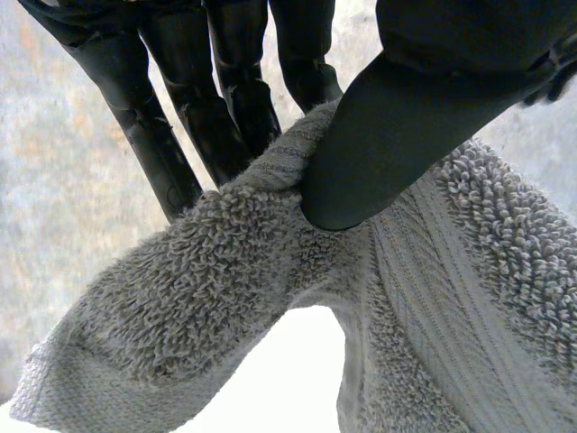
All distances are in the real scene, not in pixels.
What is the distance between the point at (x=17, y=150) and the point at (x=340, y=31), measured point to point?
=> Around 0.649 metres
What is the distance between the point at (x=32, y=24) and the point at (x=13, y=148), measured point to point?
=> Around 0.212 metres
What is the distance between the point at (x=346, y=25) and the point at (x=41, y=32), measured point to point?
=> Around 0.568 metres
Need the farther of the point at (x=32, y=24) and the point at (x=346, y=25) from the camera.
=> The point at (x=346, y=25)
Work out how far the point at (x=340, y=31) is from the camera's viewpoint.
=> Around 0.735 metres
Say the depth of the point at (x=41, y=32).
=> Around 0.602 metres
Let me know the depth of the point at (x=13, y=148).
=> Around 0.599 metres
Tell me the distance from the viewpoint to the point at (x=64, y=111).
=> Around 0.619 metres
